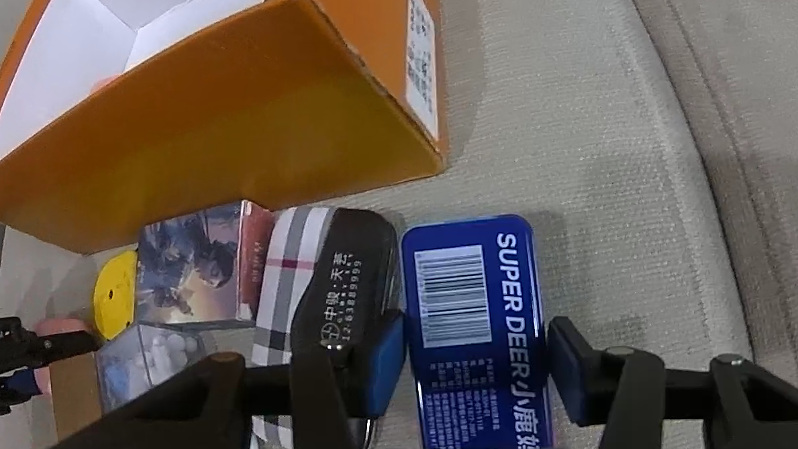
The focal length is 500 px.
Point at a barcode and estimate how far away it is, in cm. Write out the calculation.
Location: (452, 282)
Edge pixels: (448, 248), (457, 345)
Apparent span = √((457 - 448)² + (345 - 248)²) = 97 px
Physical span ≈ 2.5 cm
Depth = focal length · physical span / apparent span = 500 · 2.5 / 97 = 12.9 cm
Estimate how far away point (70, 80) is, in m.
0.293
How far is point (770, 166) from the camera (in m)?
0.168
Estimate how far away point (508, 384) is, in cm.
11.9
